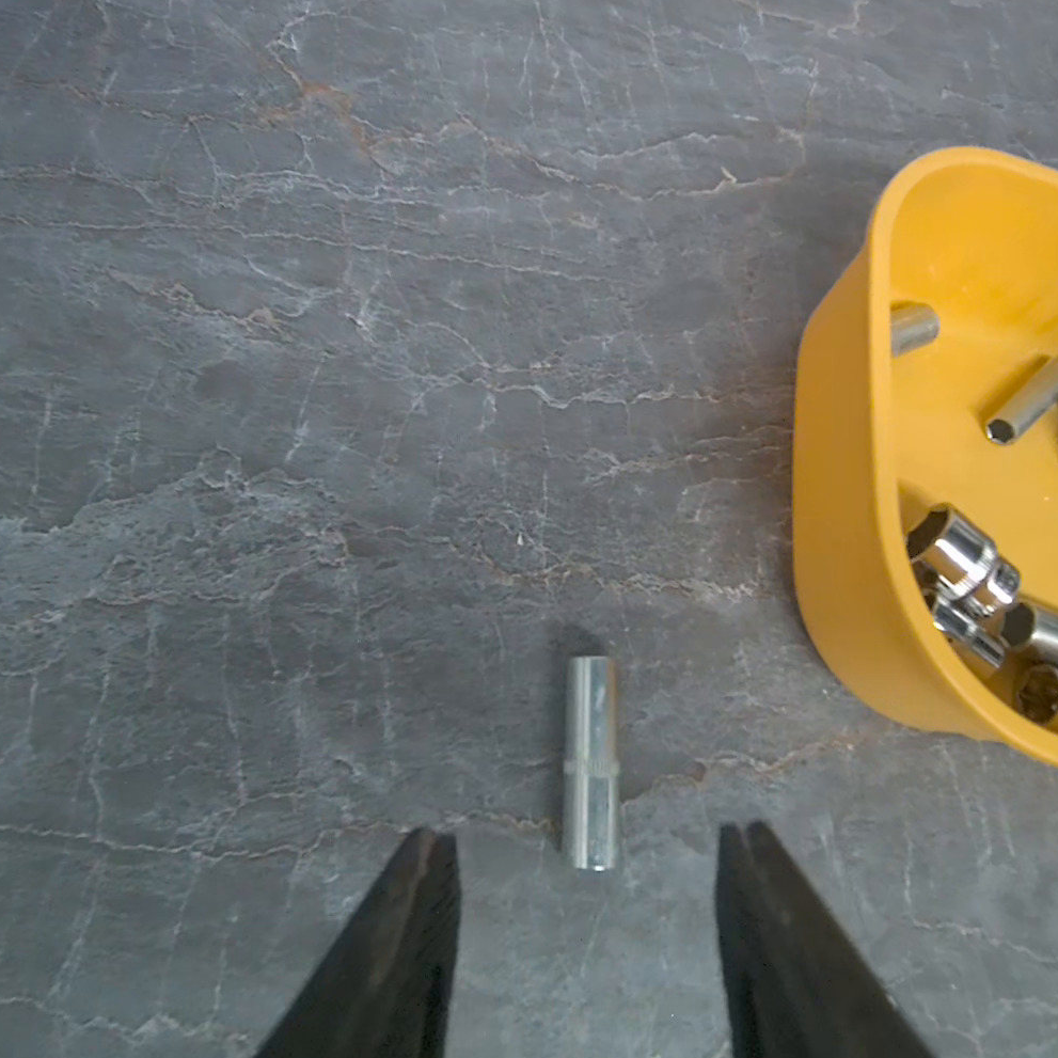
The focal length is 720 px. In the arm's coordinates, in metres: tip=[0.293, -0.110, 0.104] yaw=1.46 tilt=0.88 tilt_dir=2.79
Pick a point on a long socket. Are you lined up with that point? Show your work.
Long socket: pixel (588, 689)
Where the gripper would land if lowered straight down: (481, 805)
Offset right in the picture: about 0.025 m
Offset up in the picture: about 0.026 m
Picture right, in the arm's axes = (cos(yaw), sin(yaw)) = (cos(1.46), sin(1.46)) = (0.111, 0.994)
Picture up, in the arm's axes = (-sin(yaw), cos(yaw)) = (-0.994, 0.111)
Move = offset right * picture right + offset up * picture up = 0.025 * (0.111, 0.994) + 0.026 * (-0.994, 0.111) = (-0.023, 0.028) m
Goal = tip + move = (0.293, -0.110) + (-0.023, 0.028) = (0.270, -0.082) m
Distance to move = sqrt((-0.023)^2 + 0.028^2) = 0.036 m
Lined up (within 0.02 m)? 0.036 >= 0.02, so no
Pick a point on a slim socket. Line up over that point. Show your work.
Slim socket: pixel (1030, 404)
Where the gripper would land if lowered straight down: (481, 805)
Offset right in the picture: about 0.191 m
Offset up in the picture: about 0.121 m
Picture right, in the arm's axes = (cos(yaw), sin(yaw)) = (cos(1.46), sin(1.46)) = (0.111, 0.994)
Picture up, in the arm's axes = (-sin(yaw), cos(yaw)) = (-0.994, 0.111)
Move = offset right * picture right + offset up * picture up = 0.191 * (0.111, 0.994) + 0.121 * (-0.994, 0.111) = (-0.099, 0.203) m
Goal = tip + move = (0.293, -0.110) + (-0.099, 0.203) = (0.194, 0.093) m
Distance to move = sqrt((-0.099)^2 + 0.203^2) = 0.226 m
Lined up before the move (within 0.02 m)? 0.226 >= 0.02, so no
